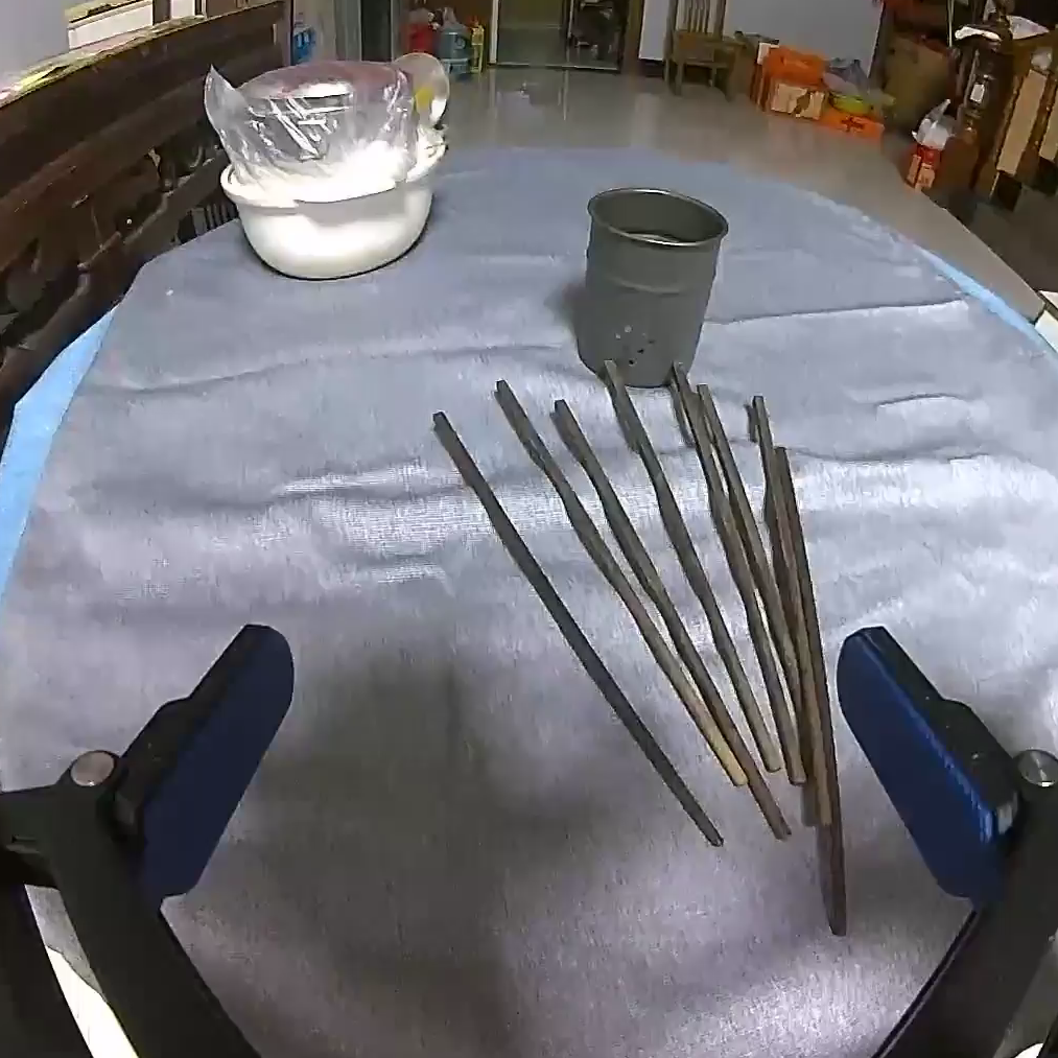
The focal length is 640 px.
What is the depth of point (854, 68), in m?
3.606
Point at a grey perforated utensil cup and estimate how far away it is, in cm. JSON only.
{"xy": [652, 257], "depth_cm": 32.4}
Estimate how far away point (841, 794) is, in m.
0.211
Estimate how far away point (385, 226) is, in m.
0.442
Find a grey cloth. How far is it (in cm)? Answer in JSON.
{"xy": [454, 884], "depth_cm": 18.2}
